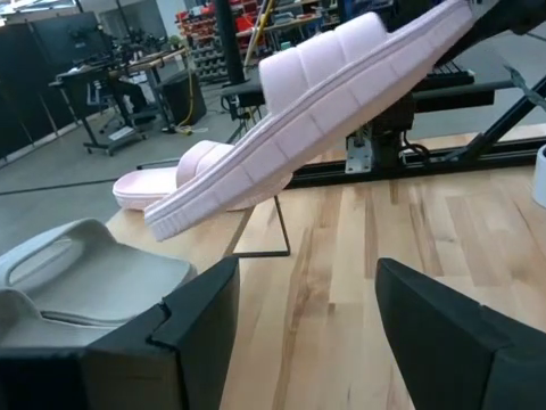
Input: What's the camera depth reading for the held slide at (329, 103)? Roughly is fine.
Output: 202 mm
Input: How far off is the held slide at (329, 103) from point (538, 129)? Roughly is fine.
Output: 701 mm
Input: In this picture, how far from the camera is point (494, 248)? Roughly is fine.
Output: 486 mm
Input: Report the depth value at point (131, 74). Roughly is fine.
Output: 4218 mm
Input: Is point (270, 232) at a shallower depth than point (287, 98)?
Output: nope
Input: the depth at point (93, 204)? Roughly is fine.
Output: 3092 mm
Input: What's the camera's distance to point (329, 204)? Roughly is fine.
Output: 682 mm
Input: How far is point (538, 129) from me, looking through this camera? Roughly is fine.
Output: 702 mm
